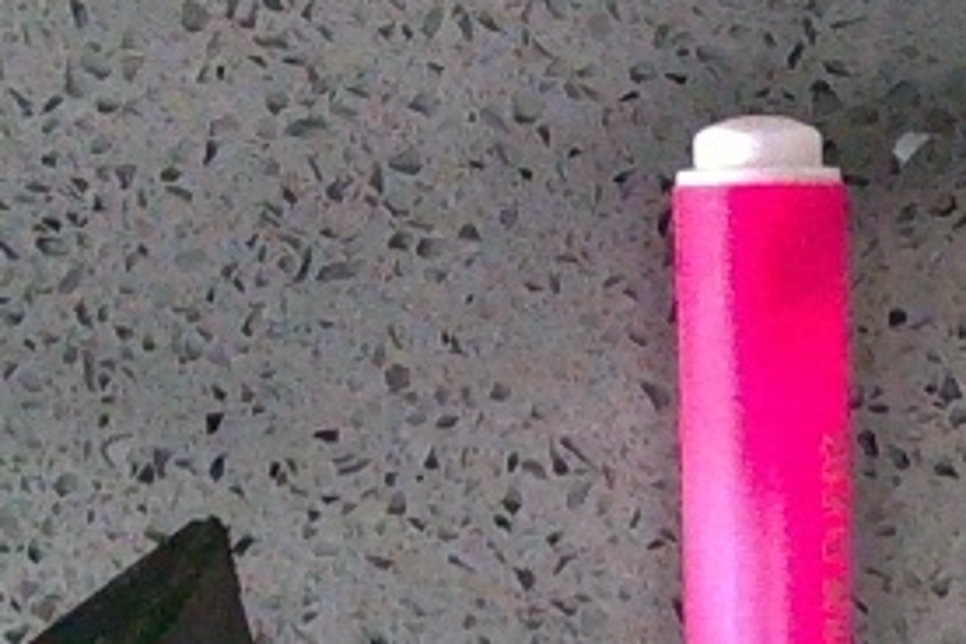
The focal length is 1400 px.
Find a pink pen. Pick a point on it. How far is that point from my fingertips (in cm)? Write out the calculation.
Where the fingertips would meet: pixel (782, 568), depth ≈ 10.0 cm
Pink pen: pixel (761, 201), depth ≈ 12.2 cm
Forward = object depth - fingertip depth = 12.2 - 10.0 = 2.2 cm
Right of the fingertips ≈ 0.0 cm
Down from the fingertips ≈ -2.7 cm
Total distance = sqrt(forward^2 + right^2 + down^2) = sqrt(2.2^2 + 0.0^2 + (-2.7)^2) = 3.5 cm
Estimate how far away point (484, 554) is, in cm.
13.8
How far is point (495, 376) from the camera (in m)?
0.14
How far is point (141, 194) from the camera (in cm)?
14.1
